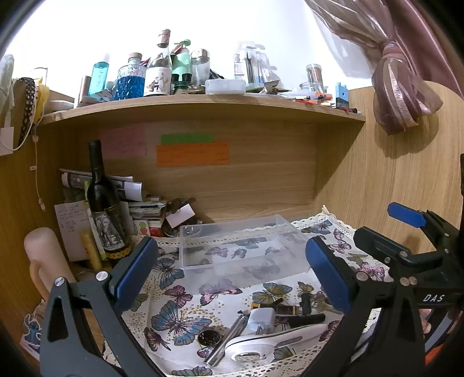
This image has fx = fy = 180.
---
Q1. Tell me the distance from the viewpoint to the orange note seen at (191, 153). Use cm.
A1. About 48.3 cm.

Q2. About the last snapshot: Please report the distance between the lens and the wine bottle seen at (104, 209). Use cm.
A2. About 27.6 cm.

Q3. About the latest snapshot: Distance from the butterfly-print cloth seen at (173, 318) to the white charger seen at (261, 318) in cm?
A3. About 14.1 cm.

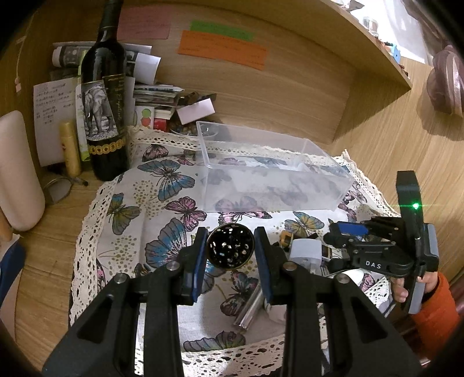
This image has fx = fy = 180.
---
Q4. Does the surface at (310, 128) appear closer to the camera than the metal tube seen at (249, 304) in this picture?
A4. Nope.

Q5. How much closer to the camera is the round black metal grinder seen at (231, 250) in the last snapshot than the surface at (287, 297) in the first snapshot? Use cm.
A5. 16.3 cm.

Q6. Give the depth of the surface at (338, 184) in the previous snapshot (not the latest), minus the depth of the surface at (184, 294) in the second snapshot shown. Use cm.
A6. 42.5 cm.

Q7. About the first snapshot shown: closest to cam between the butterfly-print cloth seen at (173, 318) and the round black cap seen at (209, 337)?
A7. The round black cap.

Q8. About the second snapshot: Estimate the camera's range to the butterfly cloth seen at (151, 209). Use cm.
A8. About 21.1 cm.

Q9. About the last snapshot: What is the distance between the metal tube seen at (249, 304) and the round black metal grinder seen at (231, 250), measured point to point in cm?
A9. About 8.0 cm.

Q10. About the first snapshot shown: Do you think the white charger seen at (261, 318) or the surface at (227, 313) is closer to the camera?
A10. The white charger seen at (261, 318).

